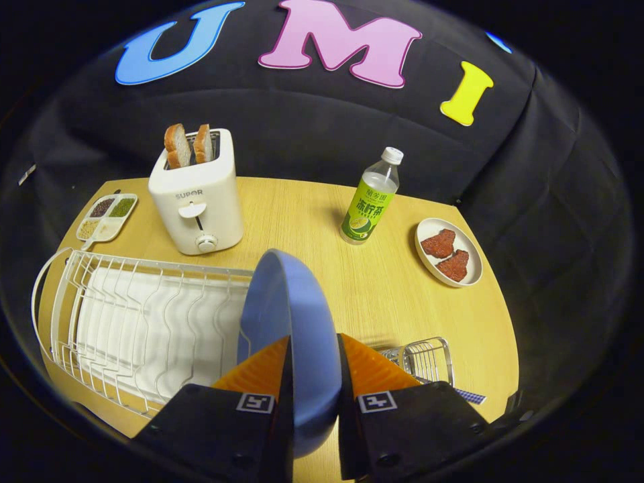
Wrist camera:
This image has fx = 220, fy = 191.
Input: From where this photo was taken, how far away is the desk at (299,208)?
Output: ~447 mm.
Input: How far does point (222,363) lie from the point of view of this shot?
Output: ~220 mm.
Input: I'm trying to figure out if the spoon basket at (426,359) or the dish rack at (138,323) is closer to the camera. Which?
Output: The dish rack.
Input: How distant is the dish rack at (138,323) from the desk at (299,208)?
Output: ~387 mm.
Input: Estimate the camera's range to point (423,226).
Output: ~467 mm.
Input: When you look at this photo, can you tell me which of the two, point (353,149) or point (434,296), is positioned farther away from the camera that took it?
Output: Point (353,149).
Input: Along the viewing direction, how far away is point (453,300)?
Output: ~364 mm.
Input: Which is at less depth: point (361,147) or point (199,121)?
Output: Point (199,121).
